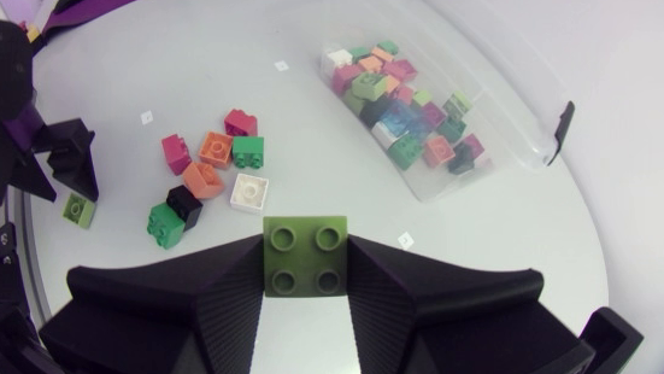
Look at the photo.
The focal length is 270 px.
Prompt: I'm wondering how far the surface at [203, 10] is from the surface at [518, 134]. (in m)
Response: Roughly 0.511 m.

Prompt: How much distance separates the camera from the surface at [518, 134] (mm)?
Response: Roughly 149 mm.

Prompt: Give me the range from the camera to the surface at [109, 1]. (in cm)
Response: Roughly 35.4 cm.

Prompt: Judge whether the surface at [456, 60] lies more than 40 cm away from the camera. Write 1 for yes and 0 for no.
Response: 0

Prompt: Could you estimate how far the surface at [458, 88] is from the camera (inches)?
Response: Roughly 6.8 in.

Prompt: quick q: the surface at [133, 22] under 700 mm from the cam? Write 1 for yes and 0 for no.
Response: 1

